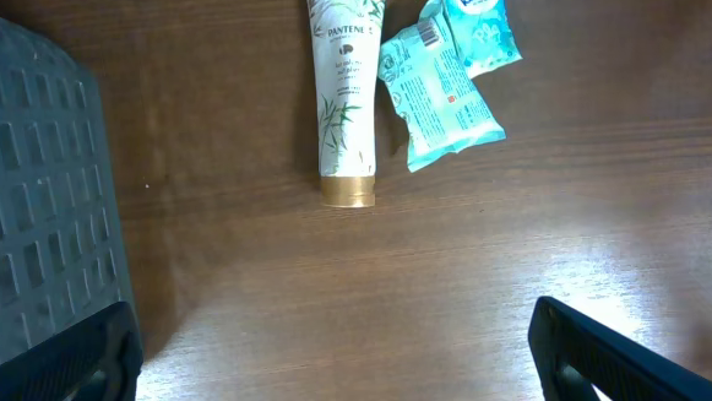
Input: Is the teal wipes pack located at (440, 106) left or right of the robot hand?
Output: right
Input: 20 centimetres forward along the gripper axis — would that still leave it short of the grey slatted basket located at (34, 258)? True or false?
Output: false
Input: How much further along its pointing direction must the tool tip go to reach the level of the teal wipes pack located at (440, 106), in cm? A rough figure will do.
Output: 25 centimetres
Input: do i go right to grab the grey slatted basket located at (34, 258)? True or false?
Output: false
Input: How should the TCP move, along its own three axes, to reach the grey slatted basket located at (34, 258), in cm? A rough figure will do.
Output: left: 19 centimetres, down: 8 centimetres, forward: 13 centimetres
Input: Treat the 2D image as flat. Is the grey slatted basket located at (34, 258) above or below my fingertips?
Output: above
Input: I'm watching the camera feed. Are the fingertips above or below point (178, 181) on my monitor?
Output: below
